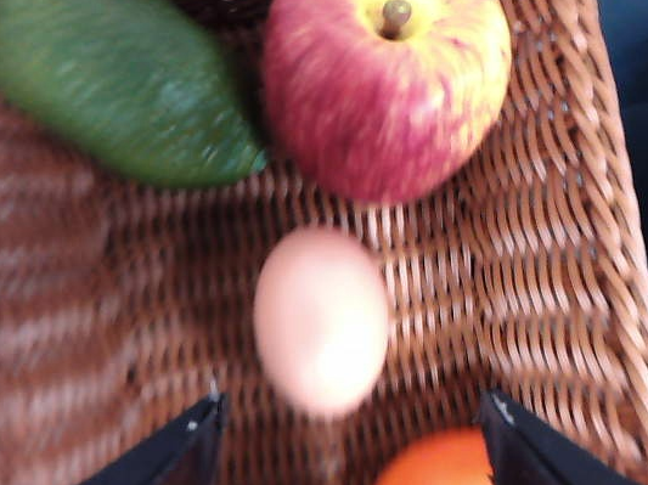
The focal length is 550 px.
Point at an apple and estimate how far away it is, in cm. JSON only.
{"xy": [386, 75], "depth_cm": 13.3}
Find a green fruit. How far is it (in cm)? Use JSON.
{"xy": [102, 62], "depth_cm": 14.3}
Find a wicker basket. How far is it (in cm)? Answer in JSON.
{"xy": [105, 287], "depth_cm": 19.0}
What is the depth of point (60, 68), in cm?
14.2
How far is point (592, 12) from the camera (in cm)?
15.9
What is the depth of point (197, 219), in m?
0.198
